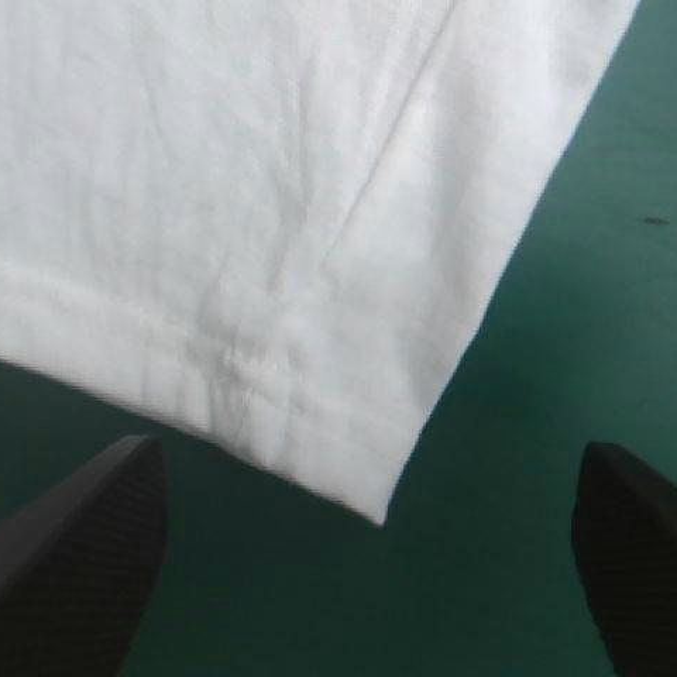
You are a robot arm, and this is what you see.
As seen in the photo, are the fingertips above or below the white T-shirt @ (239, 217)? Below.
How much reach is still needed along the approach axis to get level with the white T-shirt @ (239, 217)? 3.4 cm.
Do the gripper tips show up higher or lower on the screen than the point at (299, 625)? Higher.
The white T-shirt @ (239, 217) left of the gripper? Yes.
